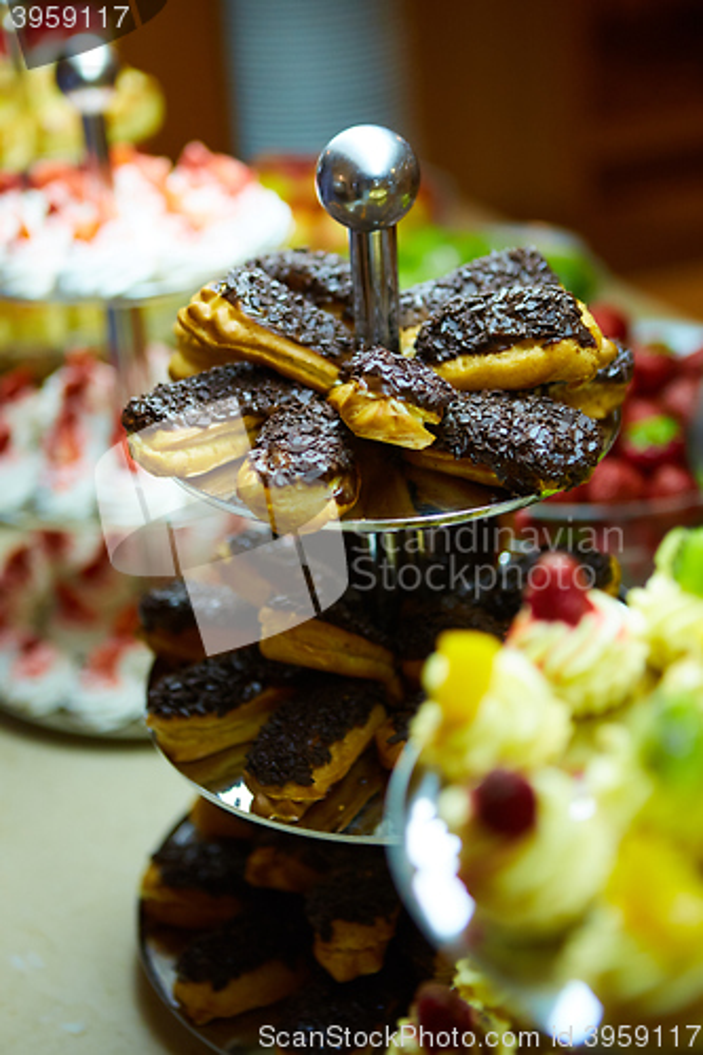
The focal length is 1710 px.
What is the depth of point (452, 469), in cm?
69.9
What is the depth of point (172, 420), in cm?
70.4
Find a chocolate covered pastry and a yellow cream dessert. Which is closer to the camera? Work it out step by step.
Chocolate covered pastry: at (514, 442), depth ≈ 67.9 cm
Yellow cream dessert: at (486, 710), depth ≈ 55.8 cm
Depths: 55.8 < 67.9
Answer: yellow cream dessert
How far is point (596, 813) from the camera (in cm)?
54.9
